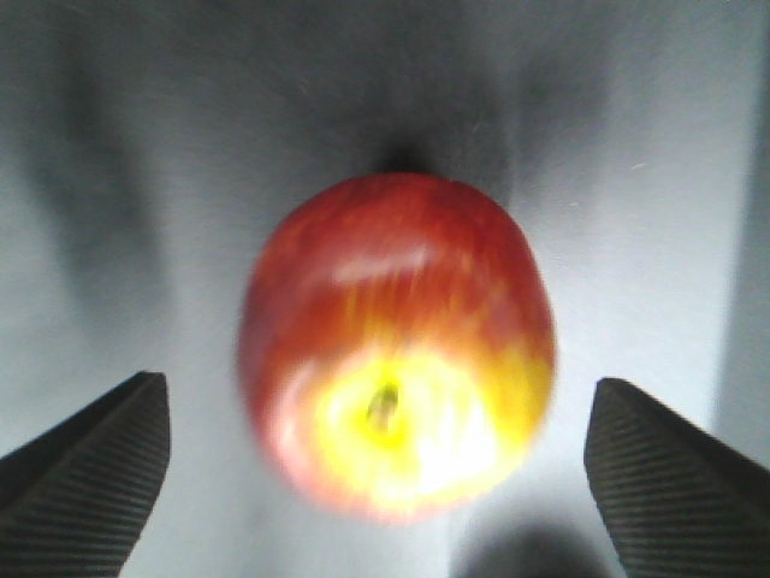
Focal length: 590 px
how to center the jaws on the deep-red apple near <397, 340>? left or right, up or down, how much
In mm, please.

right 2 mm, up 20 mm

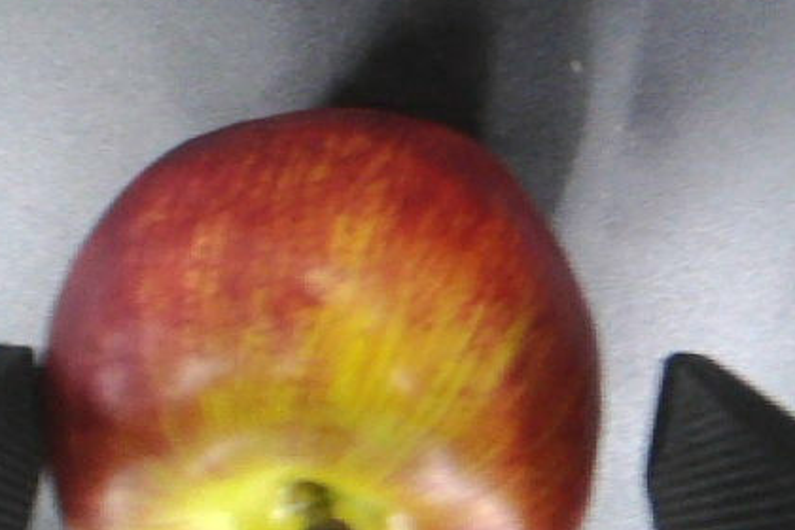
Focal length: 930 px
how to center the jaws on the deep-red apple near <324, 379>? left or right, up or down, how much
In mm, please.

left 3 mm, up 17 mm

